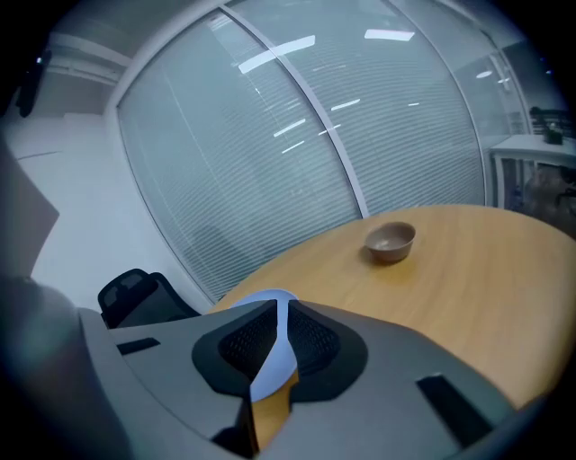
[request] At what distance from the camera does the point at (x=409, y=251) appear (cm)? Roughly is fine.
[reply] around 21 cm
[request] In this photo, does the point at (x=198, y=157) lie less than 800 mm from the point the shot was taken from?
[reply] yep
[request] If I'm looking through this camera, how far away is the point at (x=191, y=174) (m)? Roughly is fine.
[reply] around 0.55 m
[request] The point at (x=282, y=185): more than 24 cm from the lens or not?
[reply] yep
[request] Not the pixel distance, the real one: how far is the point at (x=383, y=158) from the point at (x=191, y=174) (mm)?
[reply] around 873 mm
